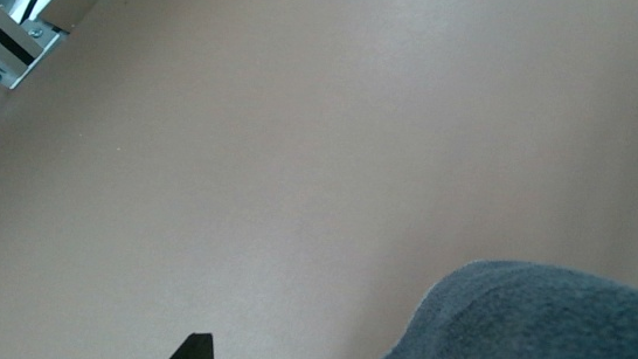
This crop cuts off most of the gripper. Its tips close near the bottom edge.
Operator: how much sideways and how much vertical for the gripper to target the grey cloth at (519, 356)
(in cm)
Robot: 6.6 to the right, then 0.2 down
